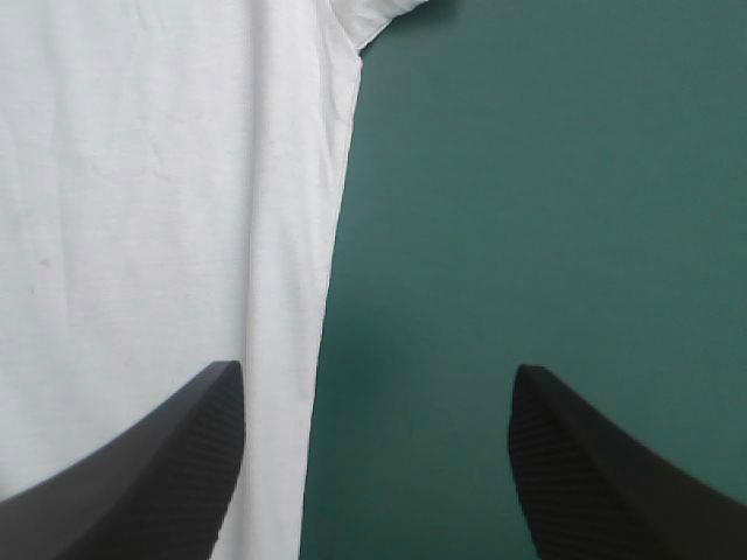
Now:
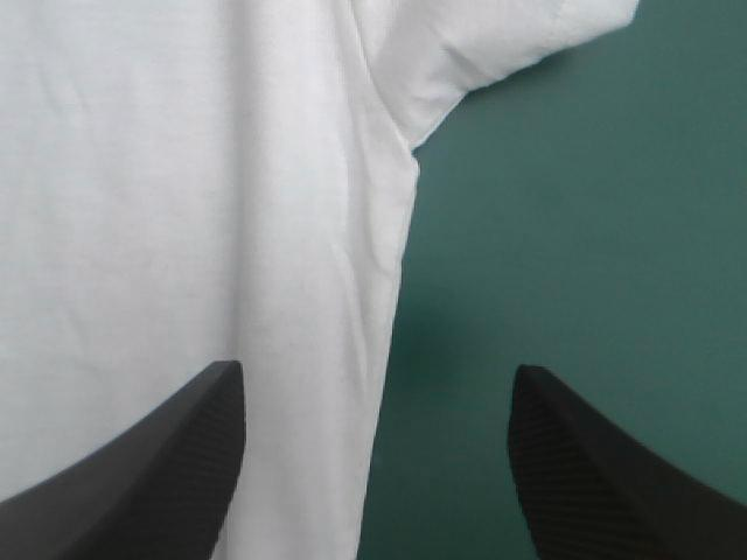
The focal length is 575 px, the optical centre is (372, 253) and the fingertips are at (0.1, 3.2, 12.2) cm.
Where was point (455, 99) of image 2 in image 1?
[382, 23]
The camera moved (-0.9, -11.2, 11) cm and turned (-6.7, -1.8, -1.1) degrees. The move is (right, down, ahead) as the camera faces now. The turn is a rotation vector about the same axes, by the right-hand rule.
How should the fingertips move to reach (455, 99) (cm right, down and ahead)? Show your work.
Same point in image 1: (382, 23)
Lens distortion: small
Without the rotation = (382, 23) rotated by (6.7, 1.8, 1.1) degrees = (407, -59)
Shift in y = -59 - 99 = -158 px
Pixels from centre = -59 - 253 = -312 px
Depth = (focal length * move down - pixels from centre * move ahead) / shift = (575 * (-11.2) - (-312) * 11) / (-158) = (-6440 - (-3432)) / (-158) = -3008 / (-158) = 19.0 cm
Right of the camera = (x - centre x) * depth / focal length = (455 - 372) * 19.0 / 575 = 2.7 cm
Down from the camera = (y - centre y) * depth / focal length = (99 - 253) * 19.0 / 575 = -5.1 cm
From the fingertips = (right, down, depth) - fingertips = (2.7, -5.1, 19.0) - (0.1, 3.2, 12.2) = (2.6, -8.3, 6.8) cm
Between the fingers? no
